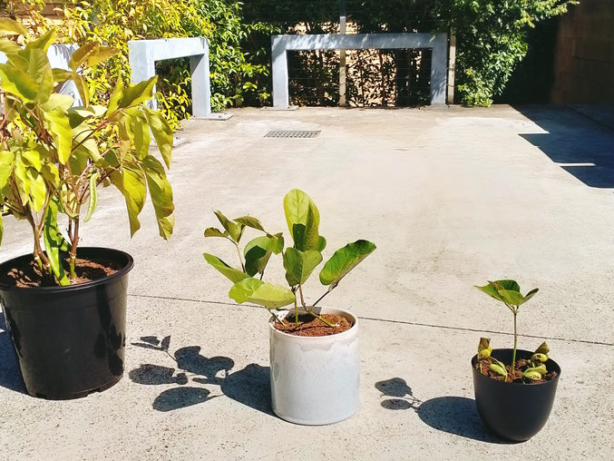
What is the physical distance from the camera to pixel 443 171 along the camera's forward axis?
7.07 m

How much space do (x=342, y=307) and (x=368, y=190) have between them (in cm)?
258

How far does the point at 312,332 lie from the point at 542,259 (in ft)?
7.39

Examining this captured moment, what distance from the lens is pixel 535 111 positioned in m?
11.1

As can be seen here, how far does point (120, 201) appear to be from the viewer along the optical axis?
6.17 metres

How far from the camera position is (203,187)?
6.60 m

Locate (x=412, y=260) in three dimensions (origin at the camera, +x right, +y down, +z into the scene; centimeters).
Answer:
(64, 18, 463)

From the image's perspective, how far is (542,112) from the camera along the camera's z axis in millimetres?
10974

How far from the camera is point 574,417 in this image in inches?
112

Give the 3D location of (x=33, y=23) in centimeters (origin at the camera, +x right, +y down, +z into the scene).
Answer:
(-242, -183, 674)

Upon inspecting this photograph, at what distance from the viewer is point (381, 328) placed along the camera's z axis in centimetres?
368

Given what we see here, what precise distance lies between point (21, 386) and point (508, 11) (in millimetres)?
9896

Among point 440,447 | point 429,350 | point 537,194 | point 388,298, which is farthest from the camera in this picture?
point 537,194

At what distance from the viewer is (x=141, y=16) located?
26.1 ft

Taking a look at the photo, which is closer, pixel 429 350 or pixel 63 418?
pixel 63 418

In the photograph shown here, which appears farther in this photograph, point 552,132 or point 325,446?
point 552,132

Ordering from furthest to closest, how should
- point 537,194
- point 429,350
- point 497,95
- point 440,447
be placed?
point 497,95 → point 537,194 → point 429,350 → point 440,447

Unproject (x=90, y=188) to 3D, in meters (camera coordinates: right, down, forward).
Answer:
(-0.84, -0.16, 2.97)

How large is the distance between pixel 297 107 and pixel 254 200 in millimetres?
6275

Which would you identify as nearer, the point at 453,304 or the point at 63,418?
the point at 63,418

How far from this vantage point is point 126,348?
11.3ft

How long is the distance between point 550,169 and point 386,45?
5160mm

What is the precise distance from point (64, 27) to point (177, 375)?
4529mm
